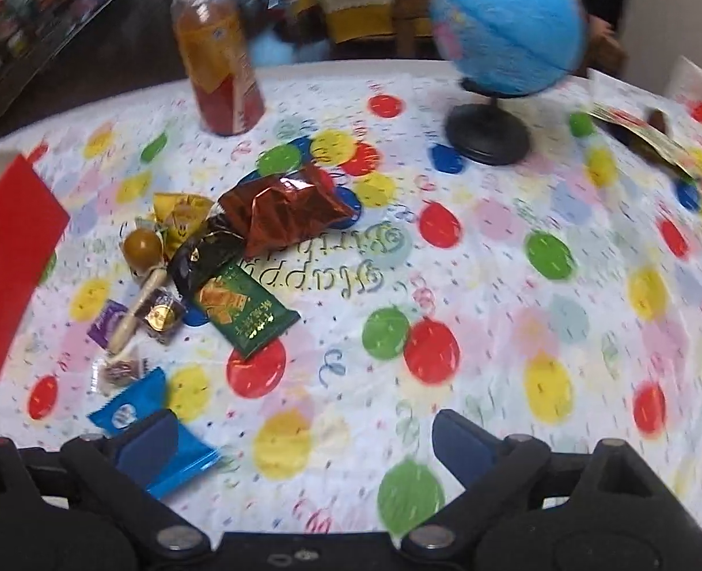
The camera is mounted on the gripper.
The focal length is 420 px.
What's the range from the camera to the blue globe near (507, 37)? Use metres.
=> 0.276 m.
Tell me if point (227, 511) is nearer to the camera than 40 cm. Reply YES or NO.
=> YES.
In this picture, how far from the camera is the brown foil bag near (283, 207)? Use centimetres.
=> 33.4 cm.
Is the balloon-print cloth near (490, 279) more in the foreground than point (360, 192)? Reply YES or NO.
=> YES.
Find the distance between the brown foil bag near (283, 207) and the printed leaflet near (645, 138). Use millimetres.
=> 417 mm.
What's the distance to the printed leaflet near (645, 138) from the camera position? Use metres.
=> 0.389 m.
